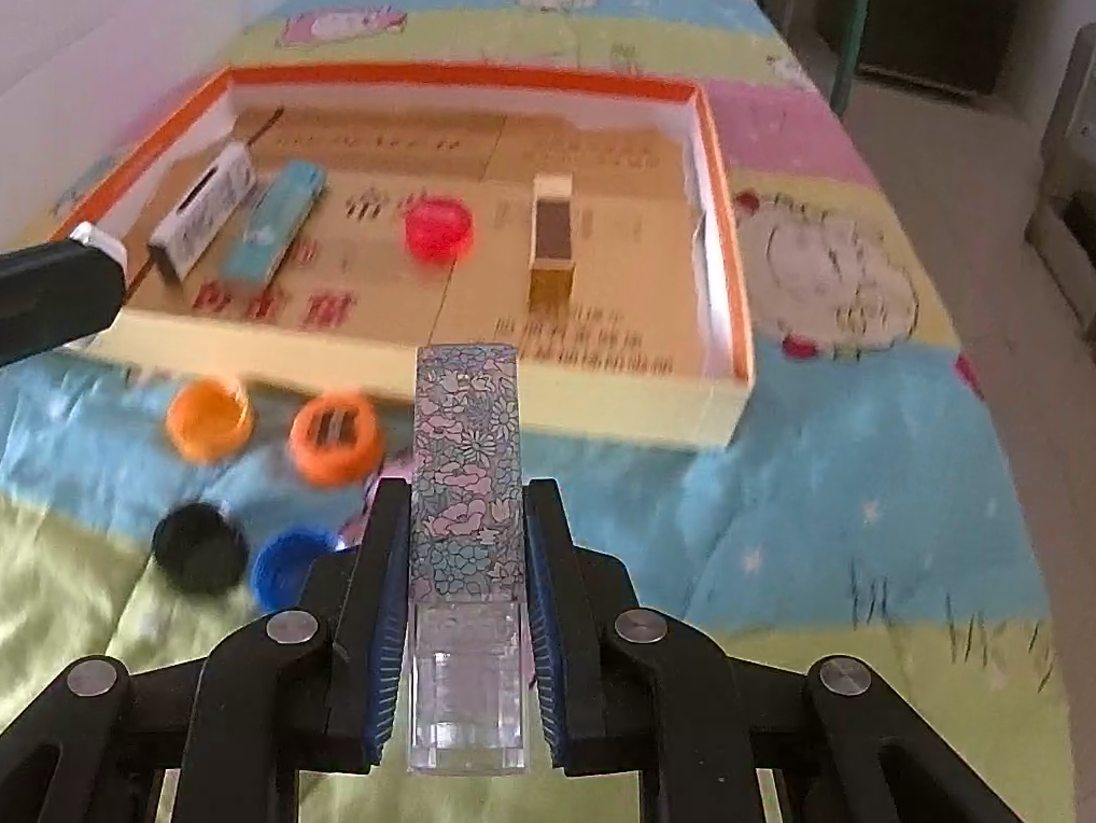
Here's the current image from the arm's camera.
- Give your best guess for how wide the red bottle cap near [439, 227] is.
- 2.9 centimeters
- Q: distance between the red bottle cap near [439, 227] and the blue bottle cap near [283, 563]?
- 15.5 centimeters
- What distance is the red bottle cap near [439, 227] from the camera at?
- 28.1 centimeters
